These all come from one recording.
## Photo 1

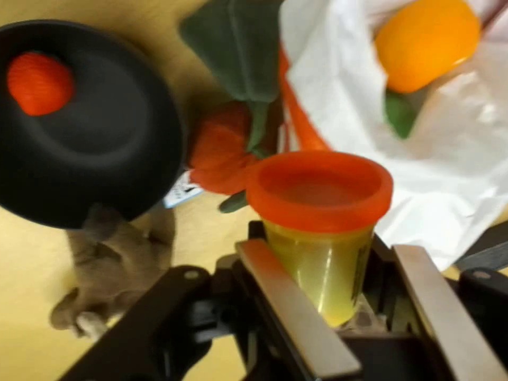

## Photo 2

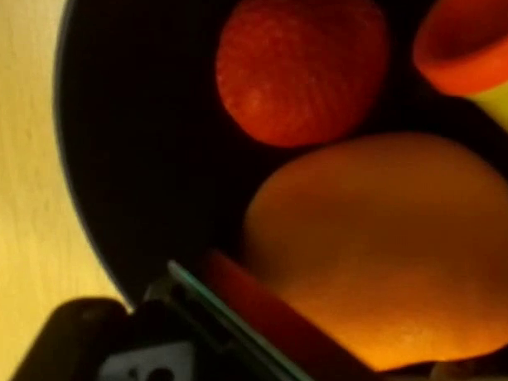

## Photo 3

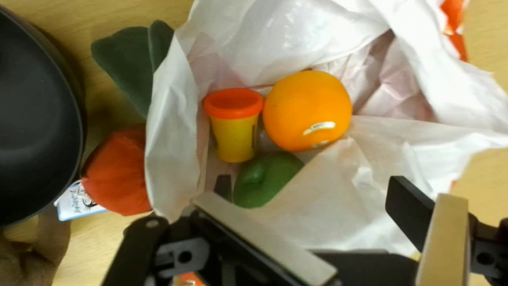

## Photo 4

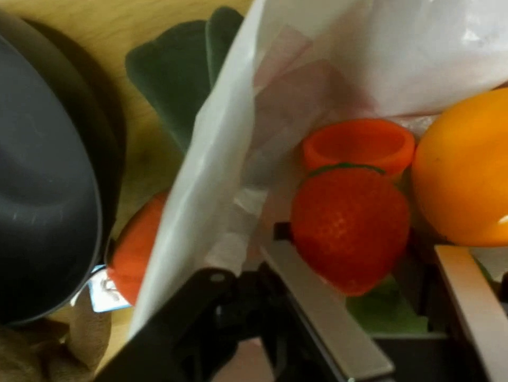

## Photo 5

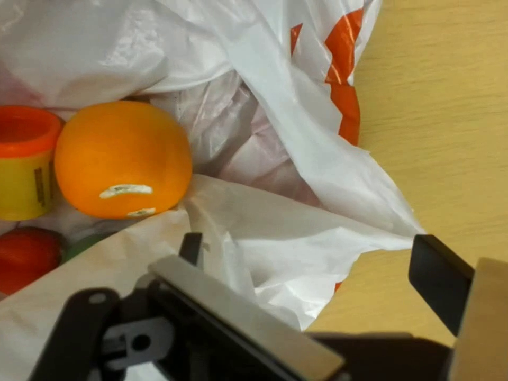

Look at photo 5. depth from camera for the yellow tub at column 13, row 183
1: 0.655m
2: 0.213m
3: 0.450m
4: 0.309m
2: 0.213m
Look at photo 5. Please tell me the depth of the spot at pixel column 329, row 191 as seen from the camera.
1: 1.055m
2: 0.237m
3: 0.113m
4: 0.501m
2: 0.237m
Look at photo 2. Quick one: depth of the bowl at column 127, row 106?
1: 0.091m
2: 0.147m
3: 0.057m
2: 0.147m
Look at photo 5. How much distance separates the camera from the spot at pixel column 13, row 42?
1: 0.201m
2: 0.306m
1: 0.201m
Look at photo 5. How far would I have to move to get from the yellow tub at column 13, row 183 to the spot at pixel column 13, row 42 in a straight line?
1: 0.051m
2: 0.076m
2: 0.076m
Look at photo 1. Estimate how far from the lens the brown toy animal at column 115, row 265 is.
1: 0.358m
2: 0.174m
1: 0.358m
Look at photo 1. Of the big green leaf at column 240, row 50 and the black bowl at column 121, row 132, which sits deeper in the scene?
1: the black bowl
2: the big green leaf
1: the black bowl
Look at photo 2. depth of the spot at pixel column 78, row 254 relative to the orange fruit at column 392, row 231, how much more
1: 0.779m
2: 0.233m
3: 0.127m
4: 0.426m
3: 0.127m
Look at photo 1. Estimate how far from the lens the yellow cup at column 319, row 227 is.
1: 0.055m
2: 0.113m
2: 0.113m
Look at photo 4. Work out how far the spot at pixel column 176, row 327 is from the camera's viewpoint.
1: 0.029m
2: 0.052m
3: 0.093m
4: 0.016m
3: 0.093m
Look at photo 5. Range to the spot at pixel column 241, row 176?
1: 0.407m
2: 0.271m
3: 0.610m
2: 0.271m
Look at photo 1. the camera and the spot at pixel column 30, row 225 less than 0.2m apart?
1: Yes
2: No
2: No
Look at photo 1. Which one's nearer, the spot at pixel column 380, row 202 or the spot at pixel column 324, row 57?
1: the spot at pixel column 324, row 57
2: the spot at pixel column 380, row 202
2: the spot at pixel column 380, row 202
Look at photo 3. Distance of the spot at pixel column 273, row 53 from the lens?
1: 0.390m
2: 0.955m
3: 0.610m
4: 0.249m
4: 0.249m
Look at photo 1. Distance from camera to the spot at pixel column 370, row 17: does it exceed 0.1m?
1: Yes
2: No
1: Yes
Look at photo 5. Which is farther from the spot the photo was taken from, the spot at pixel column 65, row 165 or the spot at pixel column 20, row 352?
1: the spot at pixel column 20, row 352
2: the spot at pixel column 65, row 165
2: the spot at pixel column 65, row 165
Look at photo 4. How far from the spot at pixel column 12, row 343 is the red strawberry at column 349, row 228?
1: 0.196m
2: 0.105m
1: 0.196m
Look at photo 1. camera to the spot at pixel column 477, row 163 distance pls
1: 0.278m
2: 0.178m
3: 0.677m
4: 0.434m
1: 0.278m
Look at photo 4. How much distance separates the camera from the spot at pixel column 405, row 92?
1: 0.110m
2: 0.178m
2: 0.178m
